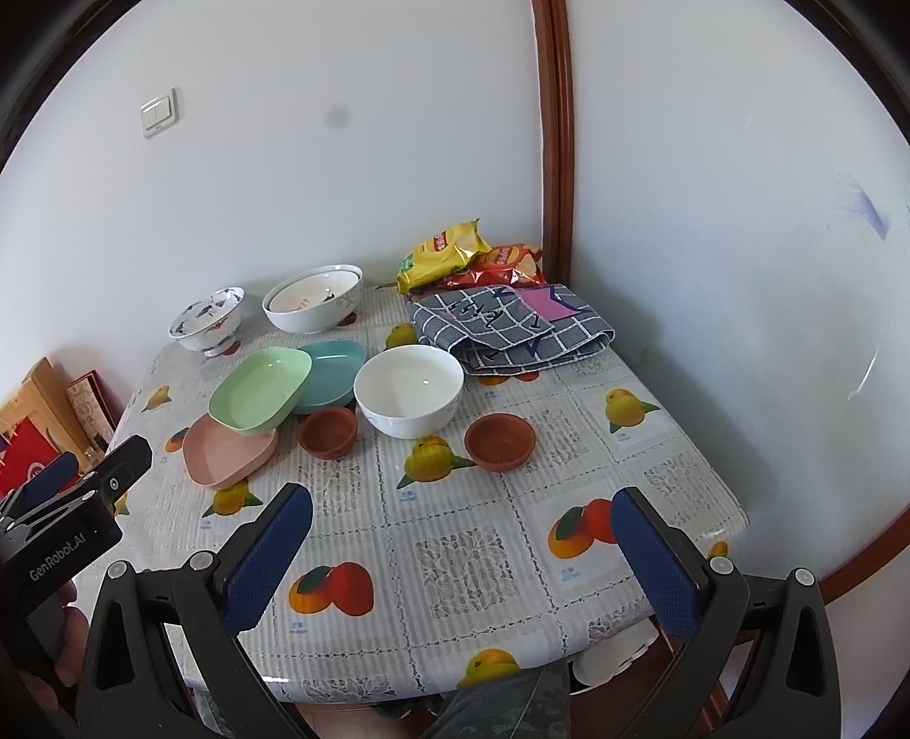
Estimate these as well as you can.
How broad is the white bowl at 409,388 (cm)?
about 11.9 centimetres
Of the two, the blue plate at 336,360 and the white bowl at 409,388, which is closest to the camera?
the white bowl
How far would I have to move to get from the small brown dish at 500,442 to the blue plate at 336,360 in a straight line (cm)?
about 28.4 centimetres
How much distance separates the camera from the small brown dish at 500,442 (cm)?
about 36.5 centimetres
